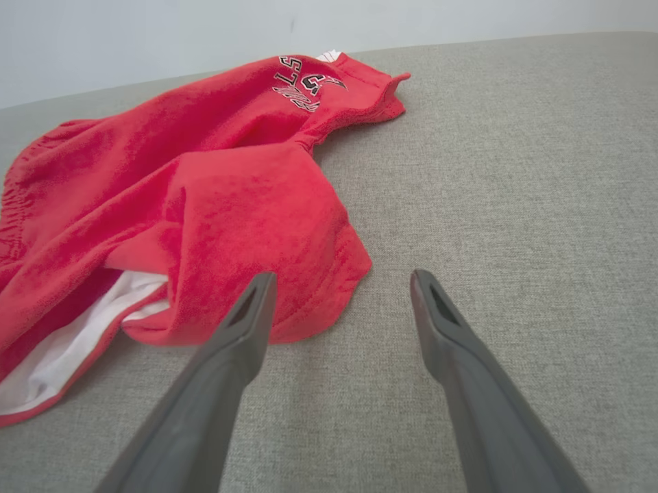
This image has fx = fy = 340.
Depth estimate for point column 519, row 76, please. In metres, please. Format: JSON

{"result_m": 0.270}

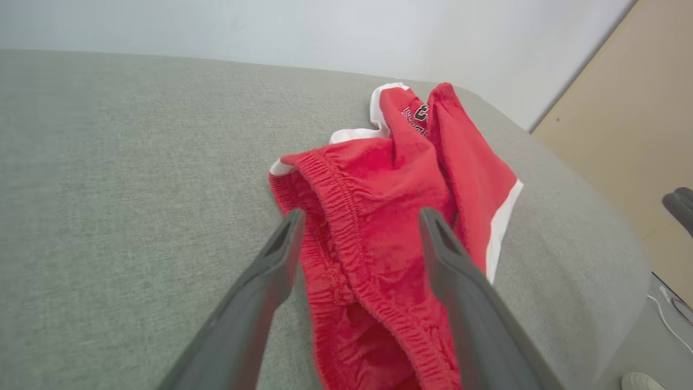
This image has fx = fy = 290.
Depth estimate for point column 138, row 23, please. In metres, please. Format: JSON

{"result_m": 0.422}

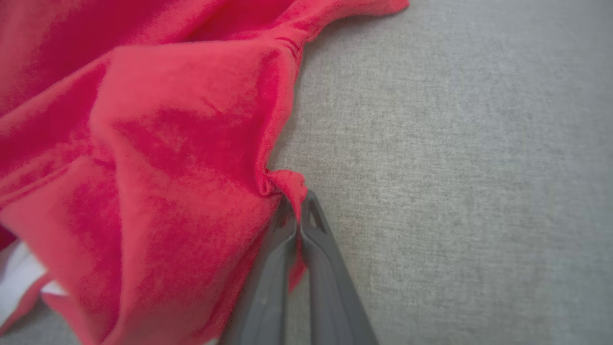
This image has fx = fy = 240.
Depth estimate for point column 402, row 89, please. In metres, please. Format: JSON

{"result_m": 0.119}

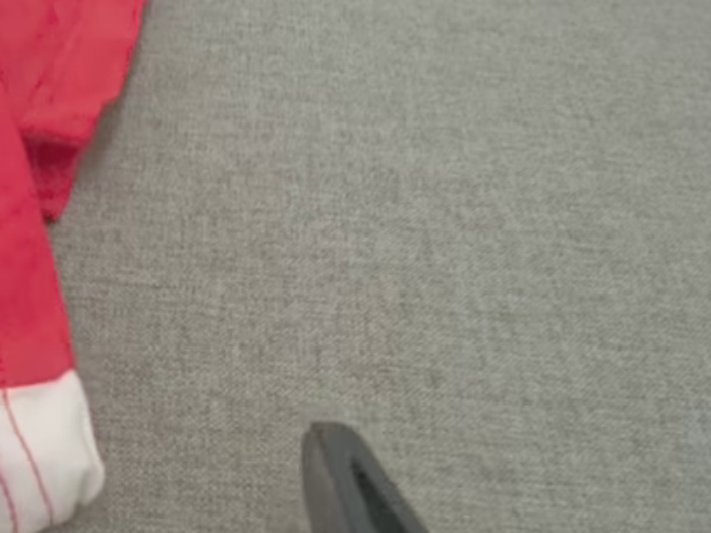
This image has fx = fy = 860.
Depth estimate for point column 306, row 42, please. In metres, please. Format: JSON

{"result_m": 0.230}

